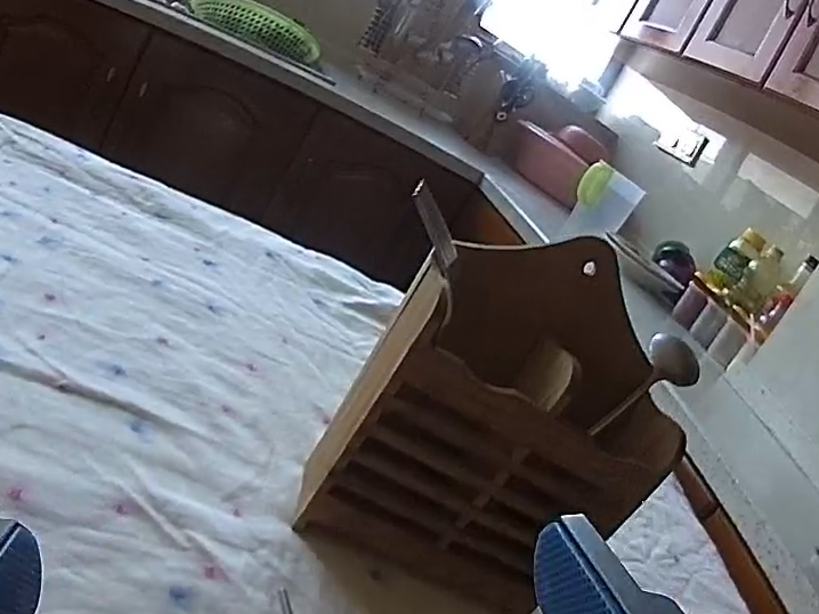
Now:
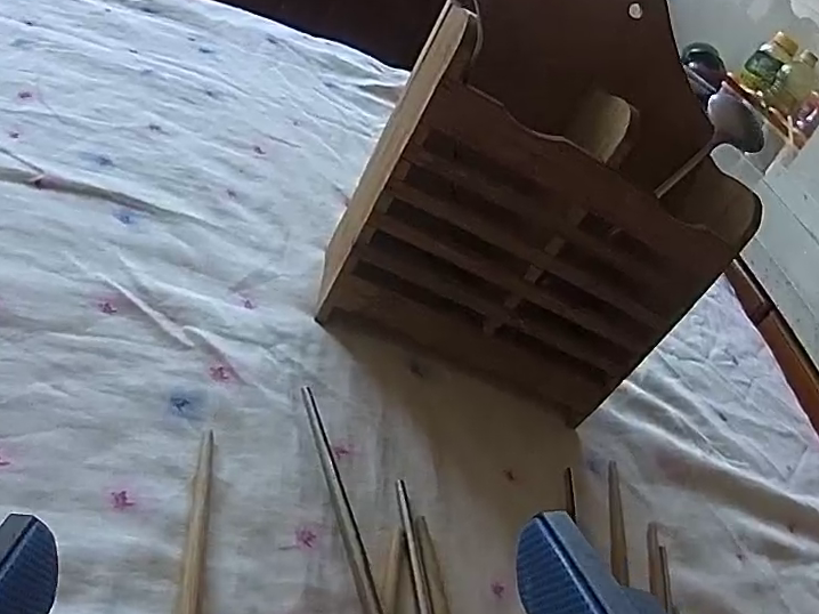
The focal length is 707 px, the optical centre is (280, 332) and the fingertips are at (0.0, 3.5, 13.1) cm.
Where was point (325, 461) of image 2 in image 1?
out of view
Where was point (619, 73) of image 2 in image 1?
[571, 324]
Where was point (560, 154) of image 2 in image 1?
[510, 405]
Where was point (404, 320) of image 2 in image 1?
[369, 533]
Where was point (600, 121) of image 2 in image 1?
[548, 371]
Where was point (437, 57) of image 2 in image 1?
[413, 318]
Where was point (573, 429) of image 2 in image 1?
out of view
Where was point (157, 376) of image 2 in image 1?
[159, 571]
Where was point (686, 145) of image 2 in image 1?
[624, 386]
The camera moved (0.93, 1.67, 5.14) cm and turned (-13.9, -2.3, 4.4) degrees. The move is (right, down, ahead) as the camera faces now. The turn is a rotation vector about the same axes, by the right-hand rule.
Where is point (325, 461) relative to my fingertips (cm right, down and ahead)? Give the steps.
In image 1: out of view, so can't triangulate
Depth ≈ 23.1 cm
Right of the camera = (x − centre x) × depth / focal length = (325 − 280) × 23.1 / 707 = 1.5 cm
Down from the camera = (y − centre y) × depth / focal length = (461 − 332) × 23.1 / 707 = 4.2 cm
Offset = (right, down, depth) − fingertips = (1.5, 4.2, 23.1) − (0.0, 3.5, 13.1) = (1.5, 0.7, 10.0) cm
Between the fingers? no
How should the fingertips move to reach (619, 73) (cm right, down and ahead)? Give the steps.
In image 1: (571, 324)
Lens distortion: too large to triangulate
Depth ≈ 26.4 cm
Right of the camera ≈ 14.6 cm
Down from the camera ≈ -11.2 cm
Offset = (right, down, depth) − fingertips = (14.6, -11.2, 26.4) − (0.0, 3.5, 13.1) = (14.6, -14.7, 13.3) cm
Between the fingers? no
